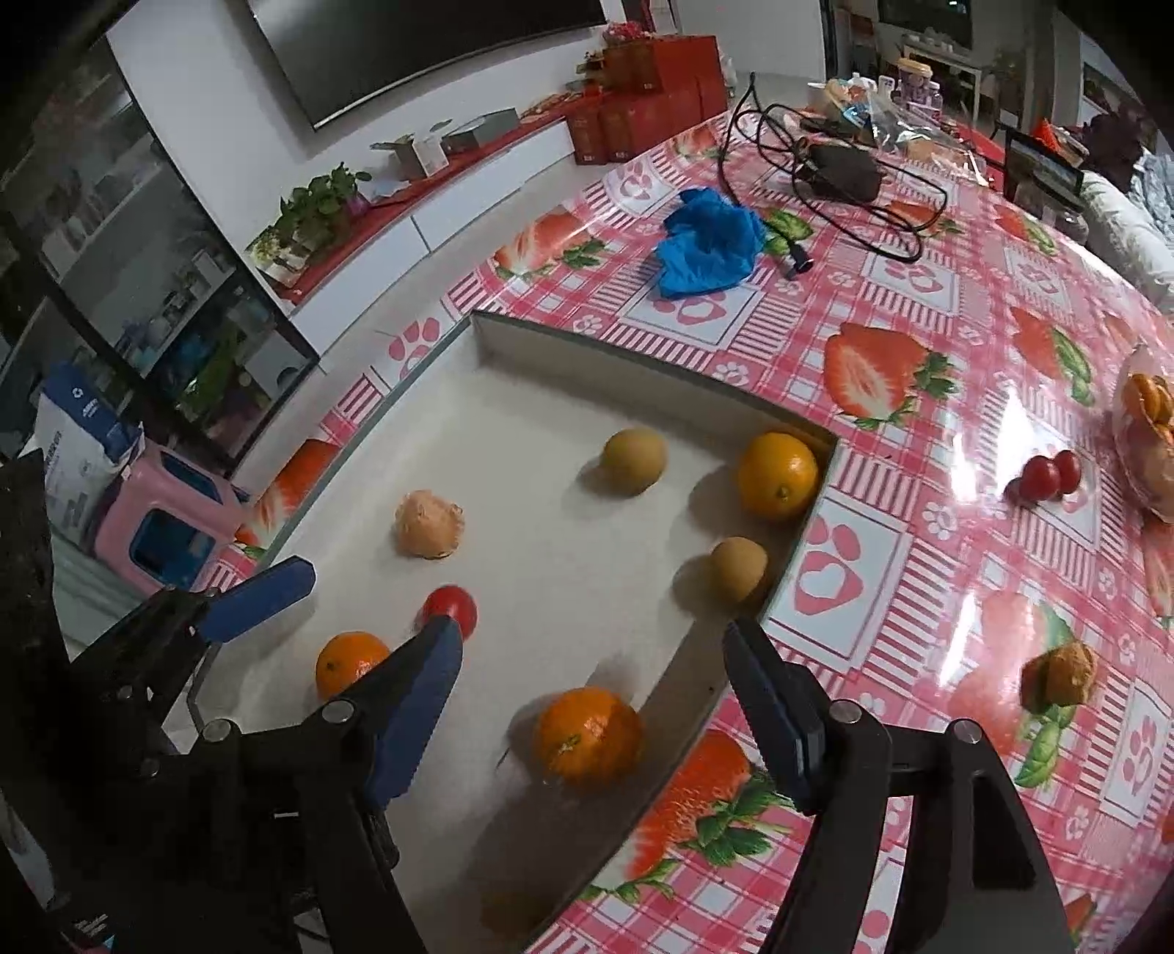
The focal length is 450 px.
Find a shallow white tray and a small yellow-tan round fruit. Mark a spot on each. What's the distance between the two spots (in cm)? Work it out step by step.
Shallow white tray: pixel (585, 584), depth: about 18.3 cm
Small yellow-tan round fruit: pixel (633, 459), depth: about 18.5 cm
Offset across the image: about 5.5 cm
Depth offset = 18.5 - 18.3 = 0.2 cm
Distance = sqrt(offset across the image^2 + depth offset^2) = sqrt(5.5^2 + 0.2^2) = 5.5 cm
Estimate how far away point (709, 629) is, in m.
0.163
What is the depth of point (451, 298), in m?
0.258
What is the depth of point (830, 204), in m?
0.295
